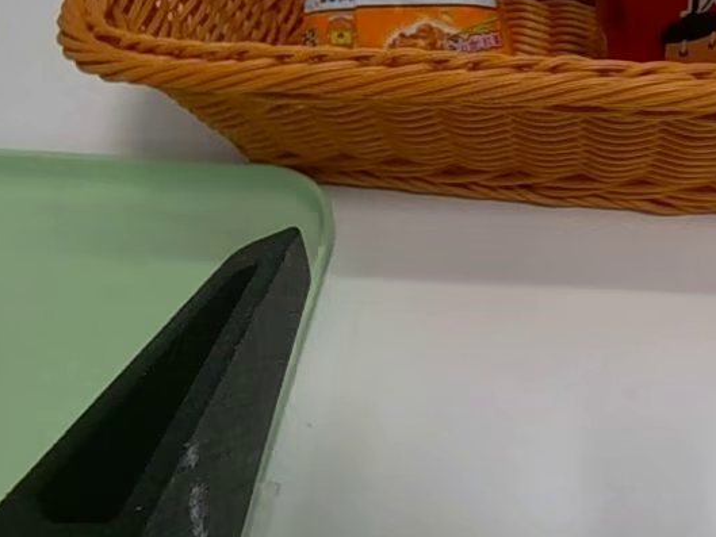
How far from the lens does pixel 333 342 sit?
0.320 meters

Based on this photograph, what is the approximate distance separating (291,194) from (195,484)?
0.900 feet

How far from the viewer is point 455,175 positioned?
0.338 m

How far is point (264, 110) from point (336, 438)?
0.376 feet

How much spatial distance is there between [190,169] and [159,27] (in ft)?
0.185

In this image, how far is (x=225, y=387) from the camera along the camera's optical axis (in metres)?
0.100

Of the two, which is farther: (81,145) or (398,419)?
(81,145)

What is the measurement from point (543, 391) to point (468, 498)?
4.6cm

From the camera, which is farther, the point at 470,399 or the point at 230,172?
the point at 230,172

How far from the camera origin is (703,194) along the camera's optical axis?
313 millimetres

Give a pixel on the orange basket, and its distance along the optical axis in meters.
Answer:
[529,114], 0.281 meters

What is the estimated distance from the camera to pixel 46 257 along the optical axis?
36.4 cm

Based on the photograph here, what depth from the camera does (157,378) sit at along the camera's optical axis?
10.0cm

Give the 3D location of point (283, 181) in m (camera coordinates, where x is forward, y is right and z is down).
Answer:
(0.361, -0.027, -0.034)

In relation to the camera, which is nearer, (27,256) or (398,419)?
(398,419)

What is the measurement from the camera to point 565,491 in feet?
0.874

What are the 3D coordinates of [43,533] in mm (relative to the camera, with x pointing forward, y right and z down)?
(82, -26, 23)

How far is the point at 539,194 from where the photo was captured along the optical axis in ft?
1.111
